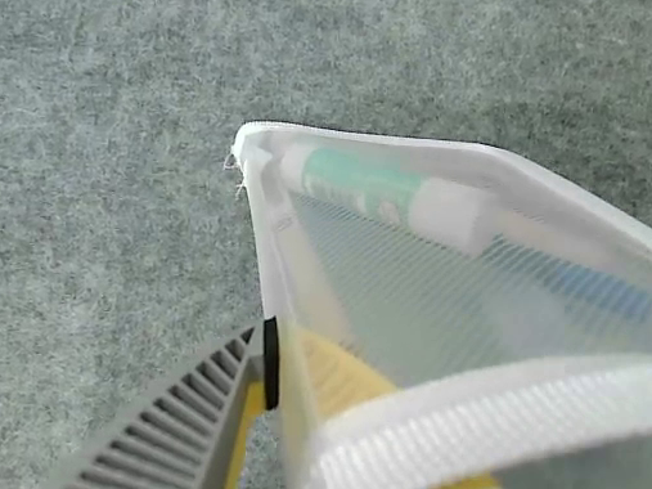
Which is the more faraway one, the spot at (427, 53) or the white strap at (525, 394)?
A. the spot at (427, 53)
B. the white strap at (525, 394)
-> A.
